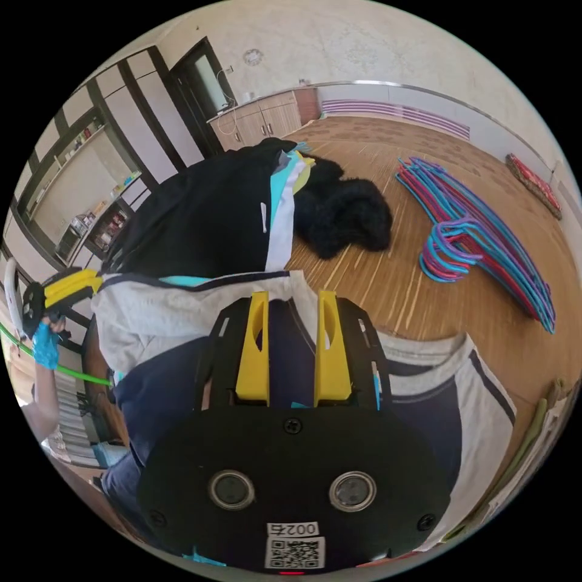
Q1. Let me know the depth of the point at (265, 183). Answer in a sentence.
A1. The point at (265, 183) is at a depth of 23.2 cm.

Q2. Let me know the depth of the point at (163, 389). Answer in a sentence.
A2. The point at (163, 389) is at a depth of 16.3 cm.

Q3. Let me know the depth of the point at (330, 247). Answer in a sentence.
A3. The point at (330, 247) is at a depth of 25.4 cm.

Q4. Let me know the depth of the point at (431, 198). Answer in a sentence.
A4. The point at (431, 198) is at a depth of 24.0 cm.

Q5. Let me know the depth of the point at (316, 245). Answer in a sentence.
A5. The point at (316, 245) is at a depth of 26.1 cm.

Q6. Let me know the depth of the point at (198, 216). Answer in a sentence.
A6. The point at (198, 216) is at a depth of 26.2 cm.

